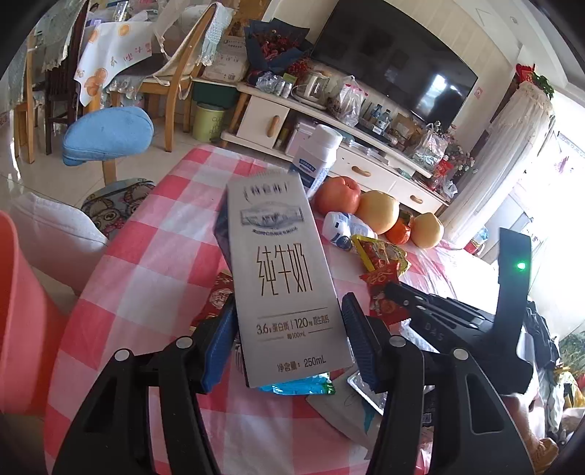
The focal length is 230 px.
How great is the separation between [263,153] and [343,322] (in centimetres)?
143.3

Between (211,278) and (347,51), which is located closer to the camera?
(211,278)

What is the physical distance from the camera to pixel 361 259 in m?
0.34

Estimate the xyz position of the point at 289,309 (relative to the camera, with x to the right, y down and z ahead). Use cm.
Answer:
(-0.2, 3.2, 10.5)

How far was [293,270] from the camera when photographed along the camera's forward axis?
0.374ft

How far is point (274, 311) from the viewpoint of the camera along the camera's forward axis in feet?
0.34

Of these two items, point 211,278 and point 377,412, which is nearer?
point 377,412

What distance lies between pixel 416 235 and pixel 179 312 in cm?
46.2

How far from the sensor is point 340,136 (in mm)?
279

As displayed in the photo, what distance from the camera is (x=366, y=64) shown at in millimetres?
1112

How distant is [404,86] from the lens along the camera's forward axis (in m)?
1.19

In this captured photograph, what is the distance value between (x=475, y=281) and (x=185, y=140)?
1.66 metres

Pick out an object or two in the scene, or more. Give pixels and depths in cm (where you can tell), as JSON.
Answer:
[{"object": "blue stool", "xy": [106, 135]}, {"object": "red-and-white checked table", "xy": [146, 278], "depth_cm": 18.3}]

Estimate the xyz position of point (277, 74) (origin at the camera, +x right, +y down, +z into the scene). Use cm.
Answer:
(-10.1, -103.0, 110.3)

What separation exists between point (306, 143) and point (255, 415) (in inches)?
12.53

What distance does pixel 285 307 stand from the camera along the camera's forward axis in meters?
0.10

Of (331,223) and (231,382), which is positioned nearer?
(231,382)

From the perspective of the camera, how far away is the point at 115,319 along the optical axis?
0.14 metres
